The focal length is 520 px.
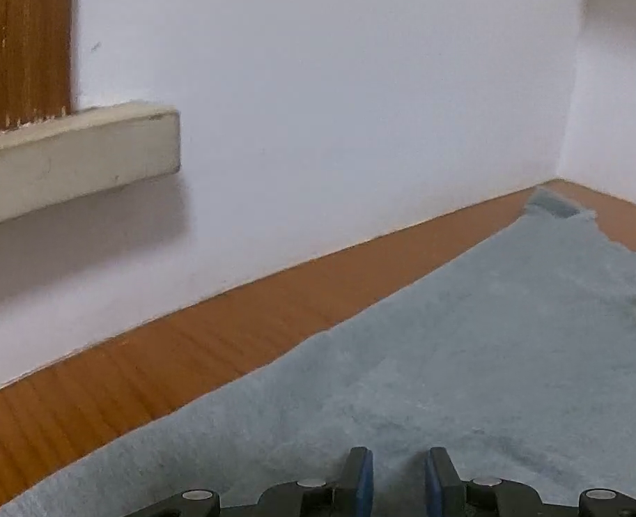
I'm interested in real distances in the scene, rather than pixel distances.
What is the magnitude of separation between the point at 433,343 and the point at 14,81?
0.22 m

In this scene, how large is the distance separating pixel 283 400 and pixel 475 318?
11.6 cm

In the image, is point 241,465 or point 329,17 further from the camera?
point 329,17

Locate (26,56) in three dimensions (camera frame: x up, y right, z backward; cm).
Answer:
(8.3, -11.8, -16.9)

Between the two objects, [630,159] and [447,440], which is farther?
[630,159]

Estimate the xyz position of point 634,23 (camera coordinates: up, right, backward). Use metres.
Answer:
(0.294, 0.353, -0.478)

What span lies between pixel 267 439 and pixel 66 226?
5.34 inches

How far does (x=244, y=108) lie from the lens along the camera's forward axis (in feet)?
0.89

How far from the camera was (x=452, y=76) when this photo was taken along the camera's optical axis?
15.13 inches

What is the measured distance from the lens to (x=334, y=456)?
6.55 inches

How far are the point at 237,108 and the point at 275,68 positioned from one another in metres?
0.03

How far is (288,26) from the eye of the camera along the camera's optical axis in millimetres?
269

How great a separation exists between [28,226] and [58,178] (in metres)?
0.05

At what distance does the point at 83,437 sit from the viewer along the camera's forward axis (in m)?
0.19

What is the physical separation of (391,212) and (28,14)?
0.29m

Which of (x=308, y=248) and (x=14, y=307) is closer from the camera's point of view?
(x=14, y=307)

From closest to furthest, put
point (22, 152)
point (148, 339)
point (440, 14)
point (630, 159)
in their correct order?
point (22, 152) < point (148, 339) < point (440, 14) < point (630, 159)

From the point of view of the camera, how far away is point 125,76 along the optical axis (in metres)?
0.22

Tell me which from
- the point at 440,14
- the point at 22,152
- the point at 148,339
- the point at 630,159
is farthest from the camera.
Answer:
the point at 630,159

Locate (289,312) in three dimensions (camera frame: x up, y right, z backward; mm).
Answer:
(-29, -16, -283)

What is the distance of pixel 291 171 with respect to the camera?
30.8 cm

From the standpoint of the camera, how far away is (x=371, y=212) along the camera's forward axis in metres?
0.37

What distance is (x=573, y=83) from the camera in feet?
1.81
